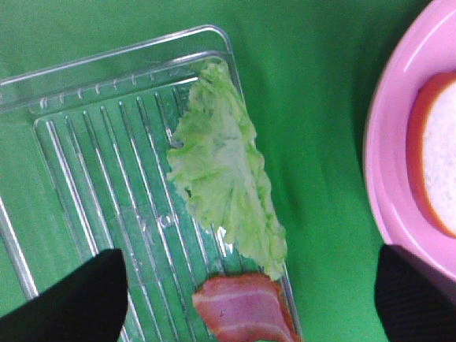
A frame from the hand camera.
<question>To bring the plate at pixel (455, 33) to the middle of the view, should the viewport pan left or right?
[A] right
[B] left</question>
<answer>A</answer>
<question>If the photo were rotated 180 degrees, which side would the plate at pixel (455, 33) end up on, left or right?
[A] right
[B] left</question>
<answer>B</answer>
